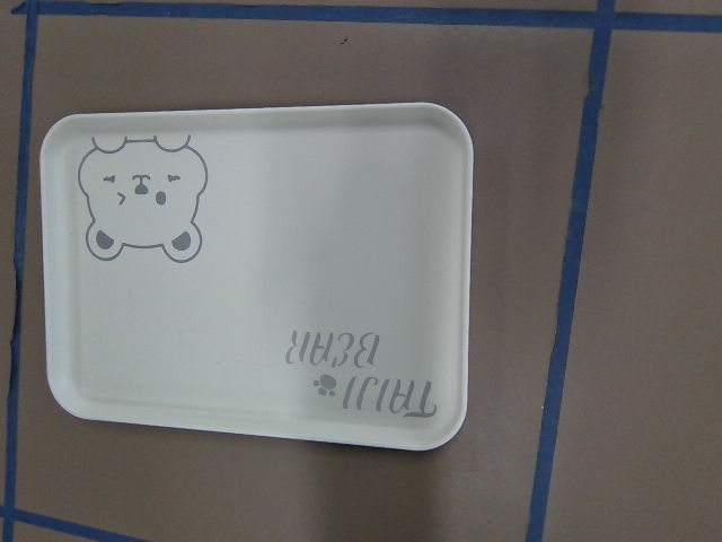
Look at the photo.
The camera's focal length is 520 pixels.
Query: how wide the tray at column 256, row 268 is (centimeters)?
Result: 30.8 centimeters
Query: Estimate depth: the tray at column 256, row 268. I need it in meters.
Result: 0.364 meters
